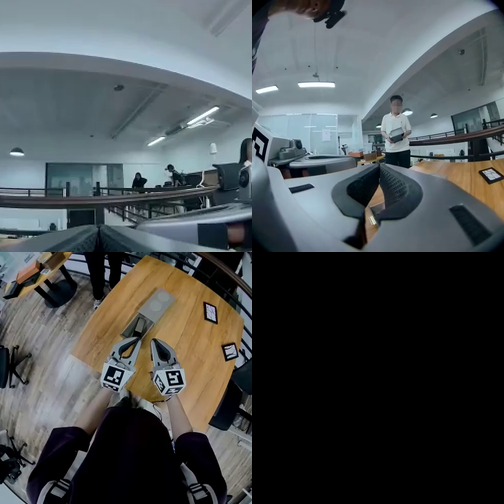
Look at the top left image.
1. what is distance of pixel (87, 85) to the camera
4.10 meters
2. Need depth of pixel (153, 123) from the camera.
6.40 meters
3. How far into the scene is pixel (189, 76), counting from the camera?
1.85 meters
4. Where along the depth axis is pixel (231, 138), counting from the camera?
5.32 meters
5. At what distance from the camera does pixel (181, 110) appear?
5.57 meters
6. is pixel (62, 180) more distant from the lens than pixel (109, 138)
No
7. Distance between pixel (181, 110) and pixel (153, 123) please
1.30 meters
